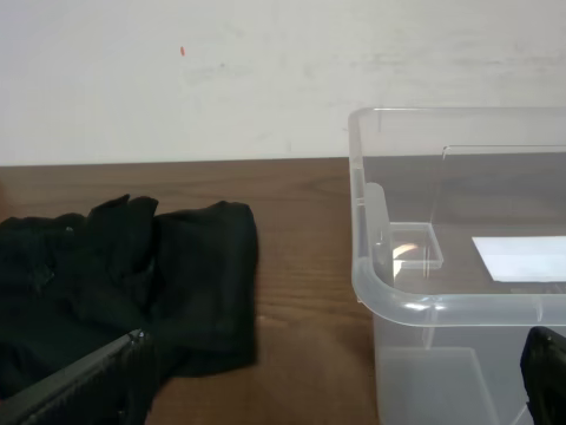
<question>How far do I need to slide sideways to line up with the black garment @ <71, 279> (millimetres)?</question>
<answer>left by 196</answer>
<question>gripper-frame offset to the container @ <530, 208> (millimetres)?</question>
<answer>right by 218, down by 107 and forward by 308</answer>
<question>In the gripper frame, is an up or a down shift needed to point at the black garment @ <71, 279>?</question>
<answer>down</answer>
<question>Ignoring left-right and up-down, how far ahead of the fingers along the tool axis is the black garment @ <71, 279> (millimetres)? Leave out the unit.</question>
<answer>164</answer>
